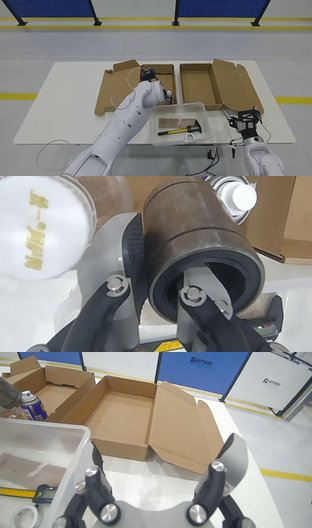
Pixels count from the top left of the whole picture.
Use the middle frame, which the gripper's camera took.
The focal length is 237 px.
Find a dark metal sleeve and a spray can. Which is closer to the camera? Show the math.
Dark metal sleeve: at (196, 239), depth: about 10.7 cm
Spray can: at (233, 195), depth: about 15.0 cm
Comparison: 10.7 < 15.0
Closer: dark metal sleeve
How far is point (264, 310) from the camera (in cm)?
31.9
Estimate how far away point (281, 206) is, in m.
0.229
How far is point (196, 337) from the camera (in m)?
0.085
